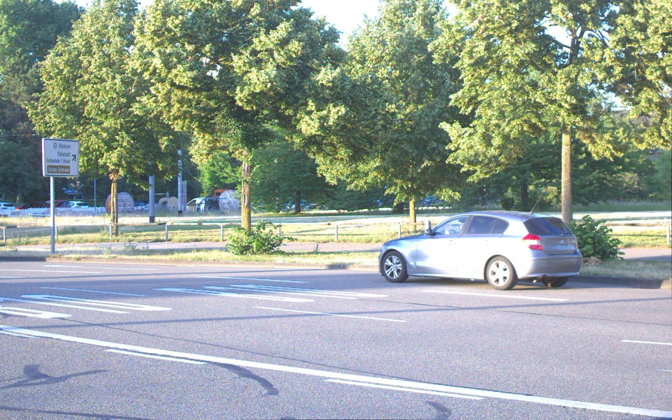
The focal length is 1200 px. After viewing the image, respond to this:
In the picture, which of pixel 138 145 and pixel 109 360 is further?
pixel 138 145

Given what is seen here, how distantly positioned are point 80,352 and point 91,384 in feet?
6.98

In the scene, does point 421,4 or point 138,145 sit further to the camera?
point 138,145

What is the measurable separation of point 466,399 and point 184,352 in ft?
12.3

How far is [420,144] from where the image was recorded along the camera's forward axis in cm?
3776

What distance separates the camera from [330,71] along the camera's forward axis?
33.1 m

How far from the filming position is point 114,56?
143ft

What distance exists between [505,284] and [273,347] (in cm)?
1117

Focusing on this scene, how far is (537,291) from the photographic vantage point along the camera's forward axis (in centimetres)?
2091

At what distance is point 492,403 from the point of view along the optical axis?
925cm

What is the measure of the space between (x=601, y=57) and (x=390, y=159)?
14.4 m

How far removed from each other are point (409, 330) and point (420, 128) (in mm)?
25696

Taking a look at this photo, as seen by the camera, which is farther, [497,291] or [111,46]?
[111,46]

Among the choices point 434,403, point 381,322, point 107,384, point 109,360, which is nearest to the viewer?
point 434,403

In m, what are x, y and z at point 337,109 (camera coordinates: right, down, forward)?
(0.11, -2.57, 32.11)

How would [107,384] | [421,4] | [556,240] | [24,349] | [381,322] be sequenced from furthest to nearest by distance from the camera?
[421,4], [556,240], [381,322], [24,349], [107,384]

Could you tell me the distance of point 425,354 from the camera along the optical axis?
12113mm

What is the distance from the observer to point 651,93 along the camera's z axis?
26.2m

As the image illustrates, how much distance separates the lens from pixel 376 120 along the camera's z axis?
3297 centimetres

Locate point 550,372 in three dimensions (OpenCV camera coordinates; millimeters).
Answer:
(1983, 1515, 10954)

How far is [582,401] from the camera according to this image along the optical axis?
30.6ft

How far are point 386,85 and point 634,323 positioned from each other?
18485 millimetres

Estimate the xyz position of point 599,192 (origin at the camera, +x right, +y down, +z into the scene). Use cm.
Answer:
(1435, -71, 6479)
